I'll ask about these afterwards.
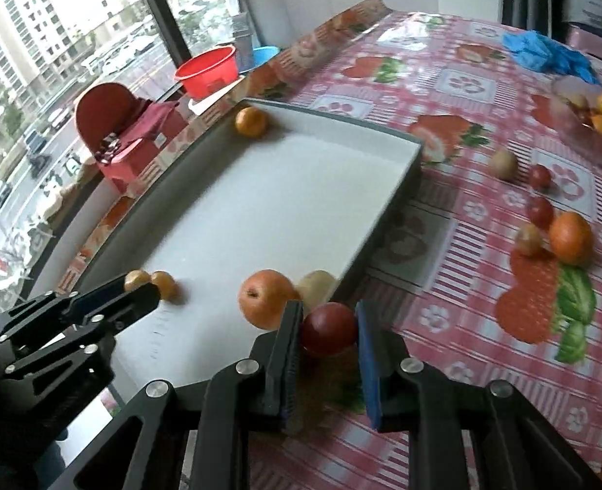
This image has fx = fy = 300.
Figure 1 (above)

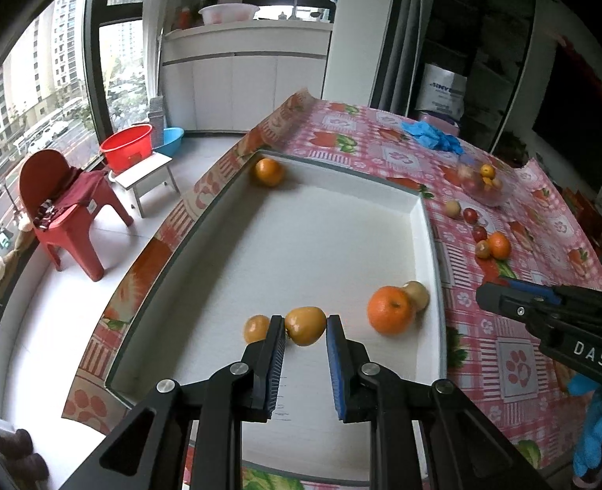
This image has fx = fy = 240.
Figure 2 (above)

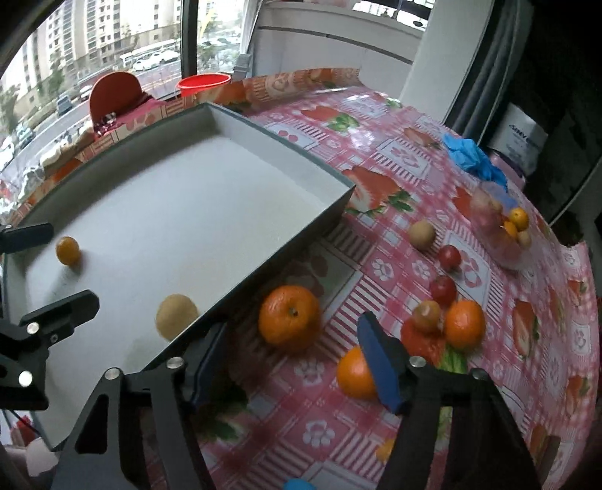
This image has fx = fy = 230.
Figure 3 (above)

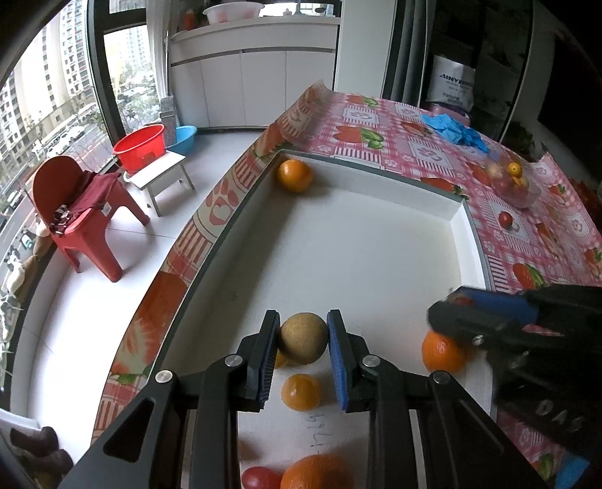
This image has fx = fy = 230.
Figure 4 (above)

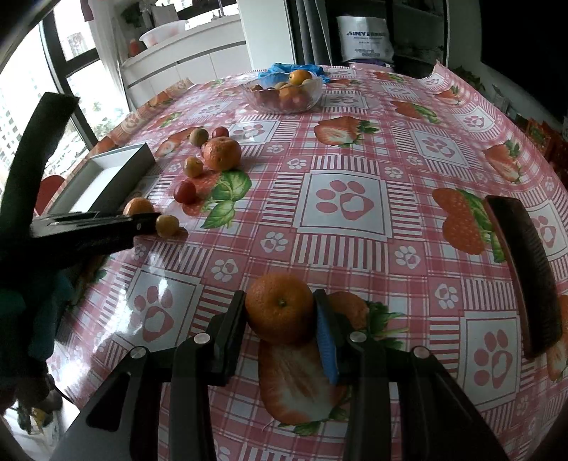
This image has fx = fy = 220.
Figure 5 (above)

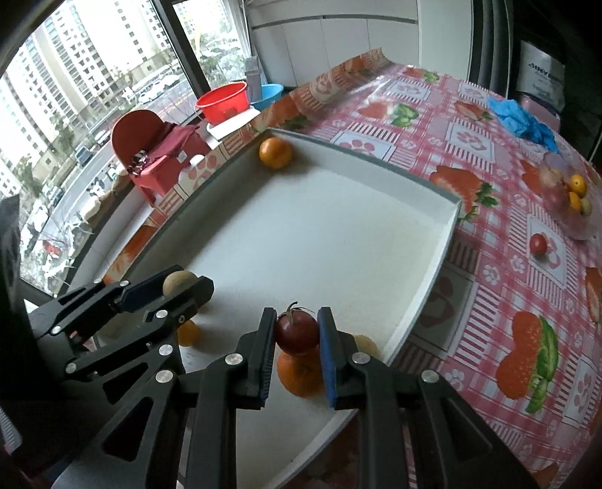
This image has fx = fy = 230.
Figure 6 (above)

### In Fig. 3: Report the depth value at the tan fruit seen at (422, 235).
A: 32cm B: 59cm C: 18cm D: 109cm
C

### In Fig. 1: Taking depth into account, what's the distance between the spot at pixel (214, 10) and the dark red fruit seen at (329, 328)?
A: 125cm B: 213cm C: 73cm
B

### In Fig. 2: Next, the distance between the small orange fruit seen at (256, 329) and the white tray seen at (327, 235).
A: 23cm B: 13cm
B

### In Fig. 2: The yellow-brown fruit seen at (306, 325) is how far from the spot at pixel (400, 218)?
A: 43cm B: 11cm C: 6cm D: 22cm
D

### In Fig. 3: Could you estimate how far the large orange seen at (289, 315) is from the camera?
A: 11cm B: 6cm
A

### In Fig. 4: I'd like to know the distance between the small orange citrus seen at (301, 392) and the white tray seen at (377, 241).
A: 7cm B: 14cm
B

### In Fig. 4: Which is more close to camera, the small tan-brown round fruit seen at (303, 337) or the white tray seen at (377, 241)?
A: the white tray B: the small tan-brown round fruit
B

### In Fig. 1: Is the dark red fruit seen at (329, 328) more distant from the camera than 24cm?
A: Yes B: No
B

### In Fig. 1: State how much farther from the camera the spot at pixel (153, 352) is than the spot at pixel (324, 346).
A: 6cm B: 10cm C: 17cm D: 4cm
B

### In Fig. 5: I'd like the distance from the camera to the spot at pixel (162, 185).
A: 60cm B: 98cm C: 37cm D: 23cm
D

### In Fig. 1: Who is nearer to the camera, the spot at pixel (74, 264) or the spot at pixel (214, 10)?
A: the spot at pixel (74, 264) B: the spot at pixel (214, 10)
A

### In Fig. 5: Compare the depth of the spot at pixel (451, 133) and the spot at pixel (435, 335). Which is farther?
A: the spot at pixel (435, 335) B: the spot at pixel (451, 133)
B

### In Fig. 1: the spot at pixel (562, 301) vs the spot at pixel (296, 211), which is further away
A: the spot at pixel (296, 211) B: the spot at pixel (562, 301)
A

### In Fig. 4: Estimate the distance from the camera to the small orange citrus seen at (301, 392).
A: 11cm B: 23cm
A

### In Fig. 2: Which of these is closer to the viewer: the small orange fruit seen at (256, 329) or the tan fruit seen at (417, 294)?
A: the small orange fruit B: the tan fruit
A

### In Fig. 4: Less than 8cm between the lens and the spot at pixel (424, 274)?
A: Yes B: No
B

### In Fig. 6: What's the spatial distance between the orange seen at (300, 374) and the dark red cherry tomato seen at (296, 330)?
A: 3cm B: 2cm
A

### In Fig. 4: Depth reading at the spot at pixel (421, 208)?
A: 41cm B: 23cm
B

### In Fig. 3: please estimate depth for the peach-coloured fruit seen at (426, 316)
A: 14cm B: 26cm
A

